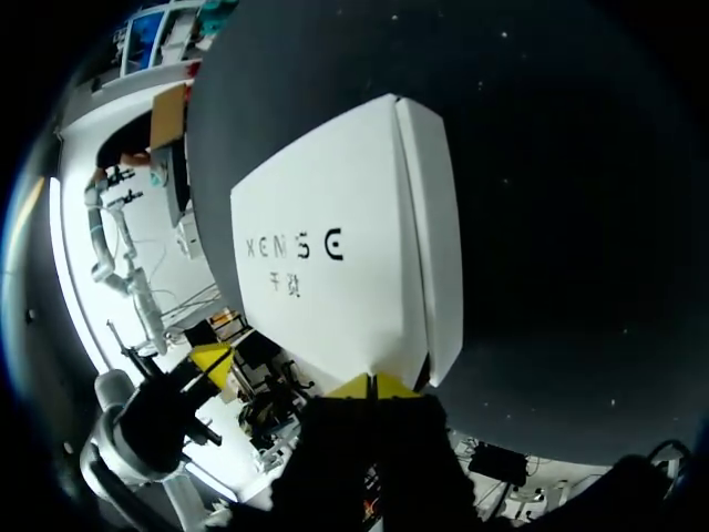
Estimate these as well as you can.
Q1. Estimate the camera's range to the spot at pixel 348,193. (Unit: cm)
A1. 9.2 cm

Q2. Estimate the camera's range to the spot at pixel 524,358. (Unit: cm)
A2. 11.6 cm

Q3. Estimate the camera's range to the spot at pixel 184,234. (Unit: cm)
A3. 193.1 cm

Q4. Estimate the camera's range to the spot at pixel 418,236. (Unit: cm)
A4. 8.7 cm

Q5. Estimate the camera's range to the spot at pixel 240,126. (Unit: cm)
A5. 21.1 cm

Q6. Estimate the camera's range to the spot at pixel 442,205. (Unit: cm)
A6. 9.6 cm

